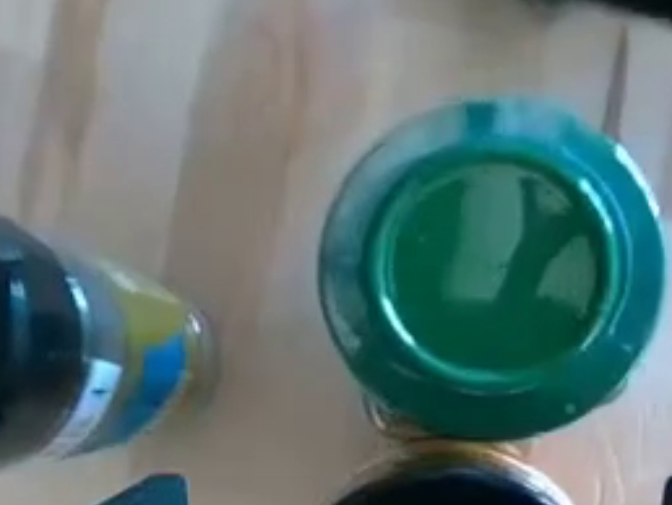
Is the green-topped jar narrow enough for gripper fingers that max out at 0.026 meters?
(A) Yes (B) No
B
Does the green-topped jar need to be pushed right or left to be horizontally centred in the photo?
(A) left (B) right
A
